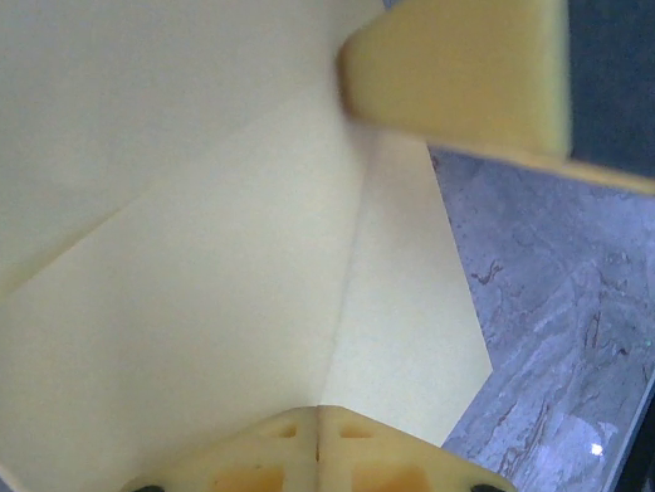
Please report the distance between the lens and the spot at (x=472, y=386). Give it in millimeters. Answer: 138 mm.
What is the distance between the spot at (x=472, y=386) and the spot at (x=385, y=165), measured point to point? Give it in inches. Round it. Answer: 3 in.
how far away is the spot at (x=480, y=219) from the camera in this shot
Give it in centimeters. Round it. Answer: 13 cm.
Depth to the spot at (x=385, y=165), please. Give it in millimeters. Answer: 105 mm.
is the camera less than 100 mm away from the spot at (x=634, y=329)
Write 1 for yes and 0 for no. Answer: 0
